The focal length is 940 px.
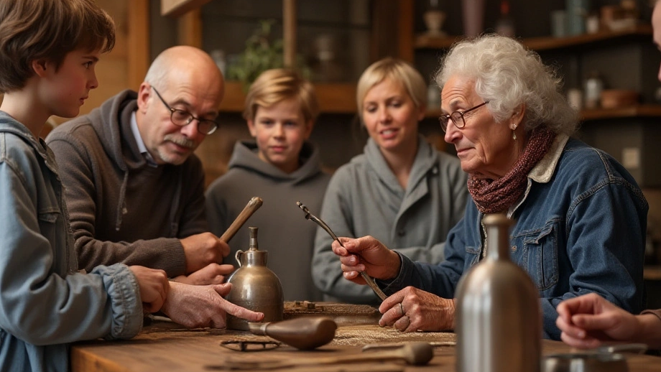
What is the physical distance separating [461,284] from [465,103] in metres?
1.25

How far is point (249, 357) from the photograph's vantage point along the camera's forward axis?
1.73m

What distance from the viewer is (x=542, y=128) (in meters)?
2.44

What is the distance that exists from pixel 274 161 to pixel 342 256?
1.25 metres

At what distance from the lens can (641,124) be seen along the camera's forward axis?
5888 mm

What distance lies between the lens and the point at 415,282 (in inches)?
101

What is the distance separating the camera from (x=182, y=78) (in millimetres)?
2860

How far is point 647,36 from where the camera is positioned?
5.82 metres

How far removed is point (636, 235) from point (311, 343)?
0.85 meters

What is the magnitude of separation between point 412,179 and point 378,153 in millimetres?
174

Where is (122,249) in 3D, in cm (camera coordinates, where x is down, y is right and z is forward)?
(17, -56, 251)

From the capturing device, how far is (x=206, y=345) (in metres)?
1.95

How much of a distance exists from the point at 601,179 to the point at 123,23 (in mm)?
3673

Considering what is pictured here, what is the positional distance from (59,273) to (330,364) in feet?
2.14

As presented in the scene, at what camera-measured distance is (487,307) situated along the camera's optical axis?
124cm

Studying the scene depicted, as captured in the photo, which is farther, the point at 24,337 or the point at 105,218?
the point at 105,218

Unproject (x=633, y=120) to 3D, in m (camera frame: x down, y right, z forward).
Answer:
(-0.41, 1.90, 5.94)

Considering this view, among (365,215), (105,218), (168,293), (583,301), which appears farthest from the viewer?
(365,215)

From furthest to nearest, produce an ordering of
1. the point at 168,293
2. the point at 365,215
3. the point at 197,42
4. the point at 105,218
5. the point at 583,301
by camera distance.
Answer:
the point at 197,42 → the point at 365,215 → the point at 105,218 → the point at 168,293 → the point at 583,301

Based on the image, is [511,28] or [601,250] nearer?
[601,250]

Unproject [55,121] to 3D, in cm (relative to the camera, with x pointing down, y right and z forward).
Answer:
(-26, -111, 380)

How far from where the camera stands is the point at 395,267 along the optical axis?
2.52 m
